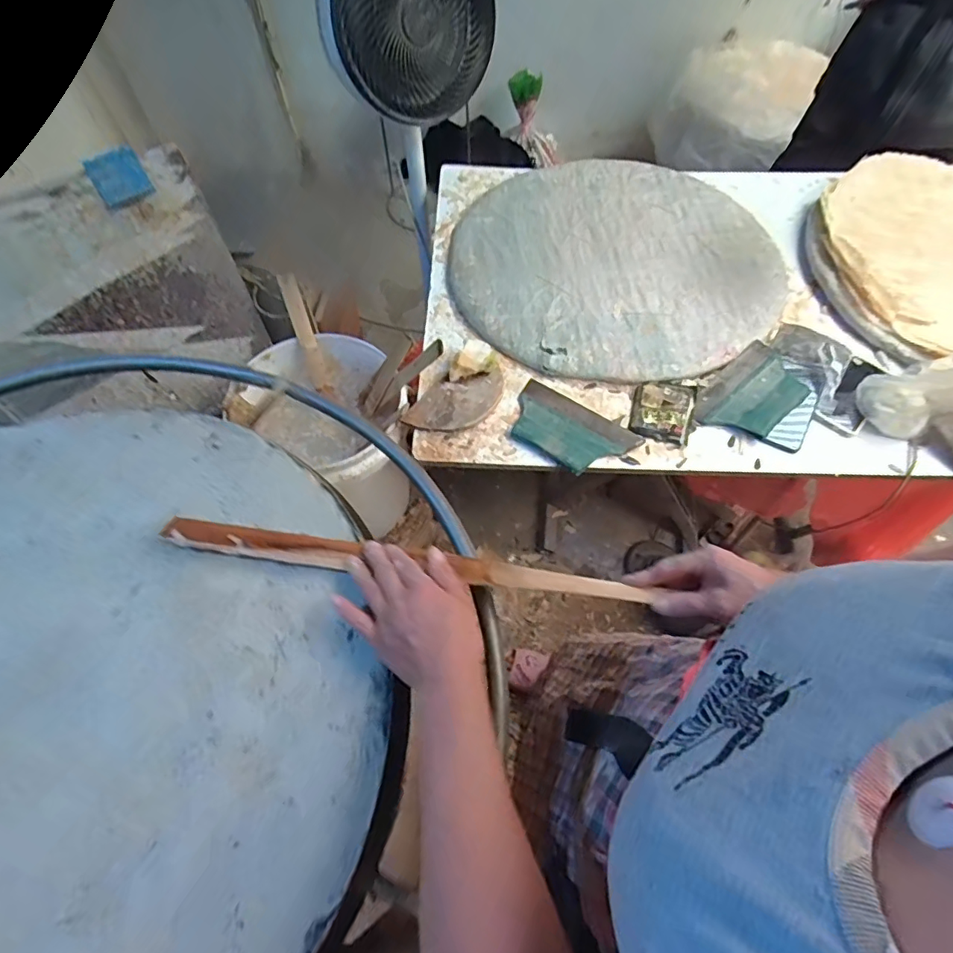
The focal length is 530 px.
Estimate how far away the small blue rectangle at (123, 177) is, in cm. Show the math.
Edge pixels: (105, 152), (130, 204)
True size ≈ 7.9 cm
Size in the image = √((130 − 105)² + (204 − 152)²) = 58 px
Depth = focal length × true size / size in the image = 530 × 7.9 / 58 = 72.2 cm
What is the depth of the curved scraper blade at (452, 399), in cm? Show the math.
Edge pixels: (400, 419), (502, 391)
True size ≈ 17.0 cm
Size in the image = √((502 − 400)² + (419 − 391)²) = 106 px
Depth = focal length × true size / size in the image = 530 × 17.0 / 106 = 85.0 cm
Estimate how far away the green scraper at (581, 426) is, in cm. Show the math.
Edge pixels: (519, 395), (628, 453)
True size ≈ 19.3 cm
Size in the image = √((628 − 519)² + (453 − 395)²) = 123 px
Depth = focal length × true size / size in the image = 530 × 19.3 / 123 = 83.2 cm
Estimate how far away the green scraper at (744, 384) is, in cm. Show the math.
Edge pixels: (696, 423), (774, 351)
True size ≈ 17.1 cm
Size in the image = √((774 − 696)² + (423 − 351)²) = 106 px
Depth = focal length × true size / size in the image = 530 × 17.1 / 106 = 85.5 cm
